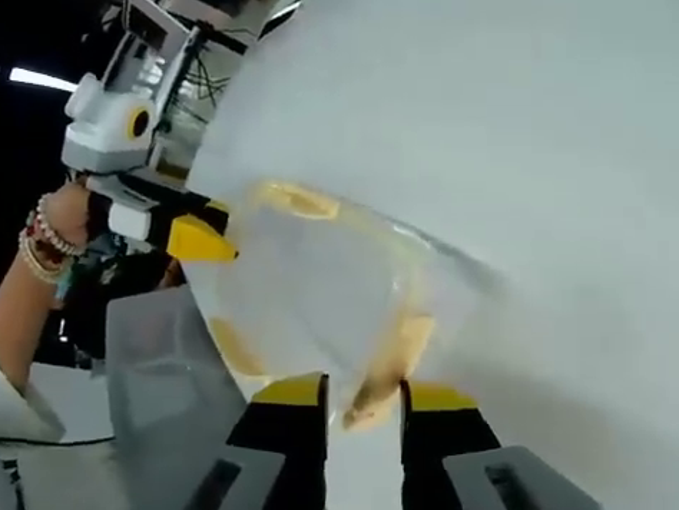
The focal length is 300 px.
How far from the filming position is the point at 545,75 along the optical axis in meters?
0.140

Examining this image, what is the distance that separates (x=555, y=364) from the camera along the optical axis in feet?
0.396

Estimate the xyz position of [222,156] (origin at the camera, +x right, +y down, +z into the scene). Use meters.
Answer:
(-0.217, -0.178, 0.509)

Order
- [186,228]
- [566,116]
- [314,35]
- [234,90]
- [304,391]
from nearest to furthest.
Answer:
[304,391] < [566,116] < [186,228] < [314,35] < [234,90]

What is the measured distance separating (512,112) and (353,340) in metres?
0.196

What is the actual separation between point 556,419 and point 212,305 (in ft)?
1.399

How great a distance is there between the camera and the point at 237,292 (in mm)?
361

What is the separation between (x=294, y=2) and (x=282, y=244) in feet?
1.882

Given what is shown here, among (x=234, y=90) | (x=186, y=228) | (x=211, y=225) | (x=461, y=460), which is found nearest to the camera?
(x=461, y=460)

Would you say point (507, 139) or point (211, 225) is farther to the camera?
point (211, 225)

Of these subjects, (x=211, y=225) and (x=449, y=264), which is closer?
(x=449, y=264)

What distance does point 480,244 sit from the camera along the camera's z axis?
165mm

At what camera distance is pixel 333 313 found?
0.783 feet

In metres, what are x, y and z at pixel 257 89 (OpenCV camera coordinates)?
(-0.152, -0.294, 0.472)

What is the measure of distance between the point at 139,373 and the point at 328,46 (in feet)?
1.732

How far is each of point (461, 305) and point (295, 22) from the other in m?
0.574

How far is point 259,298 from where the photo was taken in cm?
32.0

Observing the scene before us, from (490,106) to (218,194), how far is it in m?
0.435

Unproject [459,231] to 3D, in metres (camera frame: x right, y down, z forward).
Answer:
(0.073, -0.014, 0.176)

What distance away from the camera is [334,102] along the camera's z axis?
29.3 centimetres

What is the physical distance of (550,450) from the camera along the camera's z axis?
0.108 meters

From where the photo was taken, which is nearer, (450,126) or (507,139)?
(507,139)

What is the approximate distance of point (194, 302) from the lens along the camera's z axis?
19.37 inches
